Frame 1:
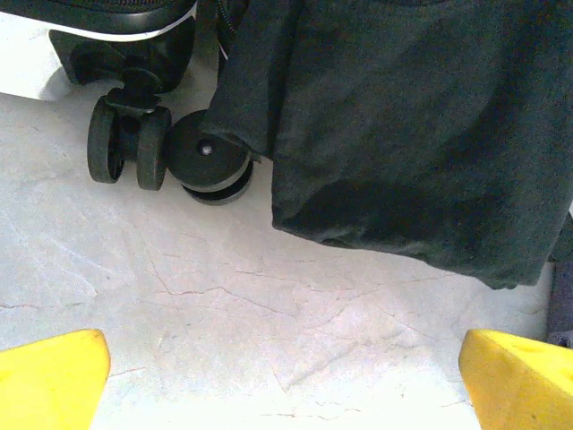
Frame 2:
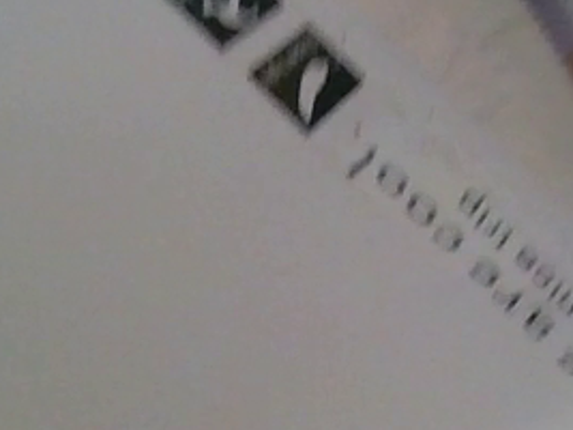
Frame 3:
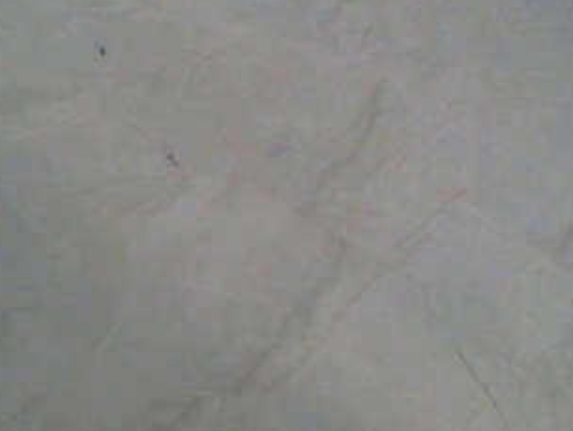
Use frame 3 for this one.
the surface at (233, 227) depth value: 13 in.
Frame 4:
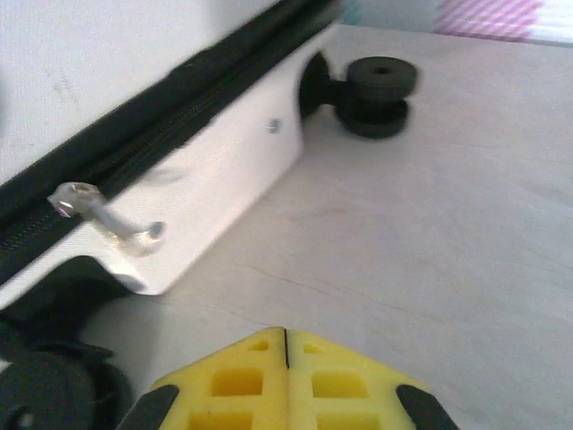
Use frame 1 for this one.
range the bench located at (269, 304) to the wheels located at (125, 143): 6 in.
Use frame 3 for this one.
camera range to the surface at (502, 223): 15 in.
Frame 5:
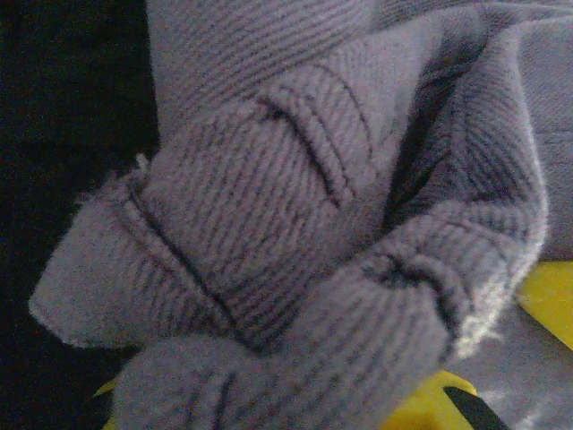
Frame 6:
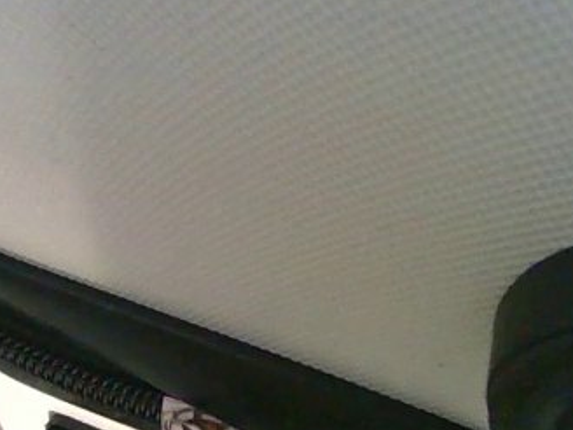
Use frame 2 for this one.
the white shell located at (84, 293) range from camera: 6 in.
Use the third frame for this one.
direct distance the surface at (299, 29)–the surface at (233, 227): 5 in.
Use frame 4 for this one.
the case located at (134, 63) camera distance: 6 in.
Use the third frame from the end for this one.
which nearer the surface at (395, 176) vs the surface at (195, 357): The surface at (195, 357).
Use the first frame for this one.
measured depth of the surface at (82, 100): 10 in.
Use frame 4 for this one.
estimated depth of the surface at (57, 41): 5 in.
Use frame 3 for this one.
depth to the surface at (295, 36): 15 in.
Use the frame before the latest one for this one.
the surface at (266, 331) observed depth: 3 in.
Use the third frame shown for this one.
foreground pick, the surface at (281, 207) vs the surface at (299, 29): The surface at (281, 207).
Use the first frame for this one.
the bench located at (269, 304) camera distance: 10 in.
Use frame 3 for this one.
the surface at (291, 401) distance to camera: 12 in.
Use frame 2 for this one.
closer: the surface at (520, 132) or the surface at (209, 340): The surface at (209, 340).
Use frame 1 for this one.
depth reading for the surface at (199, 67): 12 in.
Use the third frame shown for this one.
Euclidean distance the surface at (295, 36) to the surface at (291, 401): 7 in.
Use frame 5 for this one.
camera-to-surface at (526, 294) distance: 4 in.
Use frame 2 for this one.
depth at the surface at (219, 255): 7 in.
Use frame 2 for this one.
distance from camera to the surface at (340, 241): 8 in.
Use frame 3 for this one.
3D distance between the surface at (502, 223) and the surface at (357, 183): 3 in.
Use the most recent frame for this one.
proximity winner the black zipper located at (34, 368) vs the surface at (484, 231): The surface at (484, 231).
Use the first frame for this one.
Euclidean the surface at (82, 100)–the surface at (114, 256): 5 in.
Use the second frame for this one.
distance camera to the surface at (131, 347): 6 in.
